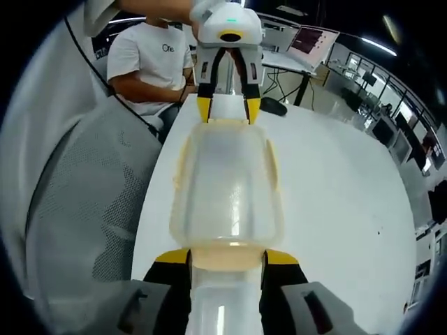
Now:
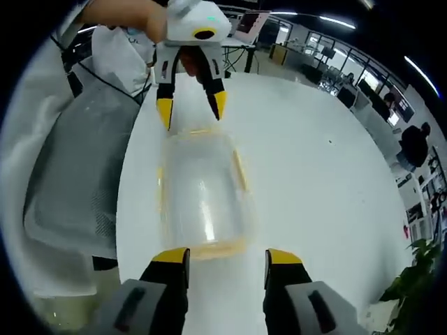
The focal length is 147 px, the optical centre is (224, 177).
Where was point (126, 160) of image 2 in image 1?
[137, 249]
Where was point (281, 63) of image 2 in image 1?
[322, 84]
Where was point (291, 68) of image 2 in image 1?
[332, 90]
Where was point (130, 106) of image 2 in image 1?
[147, 147]
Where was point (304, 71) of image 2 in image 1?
[344, 96]
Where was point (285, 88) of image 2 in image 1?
[345, 139]
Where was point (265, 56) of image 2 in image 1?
hidden
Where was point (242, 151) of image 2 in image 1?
hidden
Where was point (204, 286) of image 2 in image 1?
out of view
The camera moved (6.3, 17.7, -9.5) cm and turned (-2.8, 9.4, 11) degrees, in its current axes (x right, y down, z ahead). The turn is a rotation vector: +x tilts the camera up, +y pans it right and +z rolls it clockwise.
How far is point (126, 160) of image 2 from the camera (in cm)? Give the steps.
Match in image 1: (137, 249)
Lens distortion: too large to triangulate
Estimated depth ~ 26.8 cm
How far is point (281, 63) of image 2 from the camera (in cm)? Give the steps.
Match in image 1: (322, 84)
Lens distortion: too large to triangulate
Estimated depth ~ 323.7 cm
